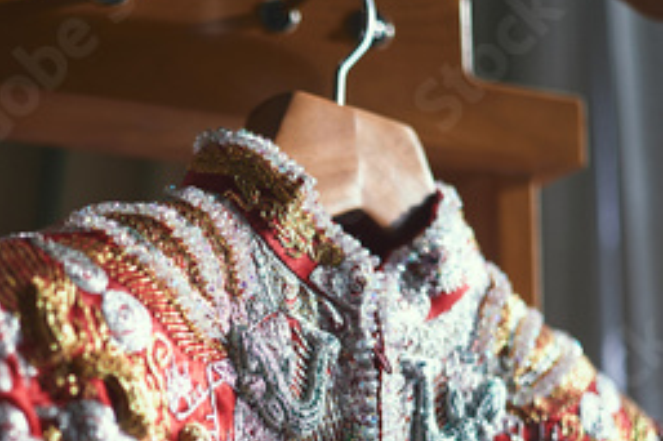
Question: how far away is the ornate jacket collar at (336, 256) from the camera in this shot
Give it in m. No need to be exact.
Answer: I'd estimate 0.79 meters.

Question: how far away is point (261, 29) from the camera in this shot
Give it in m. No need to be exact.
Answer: I'd estimate 0.91 meters.

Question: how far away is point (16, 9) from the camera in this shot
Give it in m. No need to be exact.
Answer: I'd estimate 0.86 meters.

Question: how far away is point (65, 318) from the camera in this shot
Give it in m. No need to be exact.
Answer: I'd estimate 0.71 meters.

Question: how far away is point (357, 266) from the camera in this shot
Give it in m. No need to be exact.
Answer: I'd estimate 0.79 meters.

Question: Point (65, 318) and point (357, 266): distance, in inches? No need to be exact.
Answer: ~6 inches

